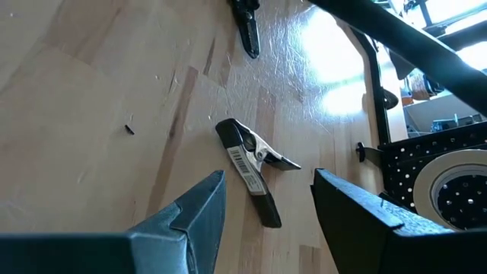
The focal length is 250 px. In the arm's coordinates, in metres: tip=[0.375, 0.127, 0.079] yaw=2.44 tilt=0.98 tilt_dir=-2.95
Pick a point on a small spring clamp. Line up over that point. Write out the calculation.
Small spring clamp: pixel (251, 171)
Spot straight below the gripper: (171, 197)
Gap right in the picture: about 0.064 m
Gap up in the picture: about 0.025 m
Picture right, in the arm's axes = (cos(yaw), sin(yaw)) = (cos(2.44), sin(2.44)) = (-0.764, 0.645)
Picture up, in the arm's axes = (-sin(yaw), cos(yaw)) = (-0.645, -0.764)
Move = gap right * picture right + gap up * picture up = 0.064 * (-0.764, 0.645) + 0.025 * (-0.645, -0.764) = (-0.065, 0.022) m
New position = tip + move = (0.375, 0.127) + (-0.065, 0.022) = (0.310, 0.149) m
Distance to move = sqrt((-0.065)^2 + 0.022^2) = 0.069 m
Already lined up (within 0.02 m)? 0.069 >= 0.02, so no
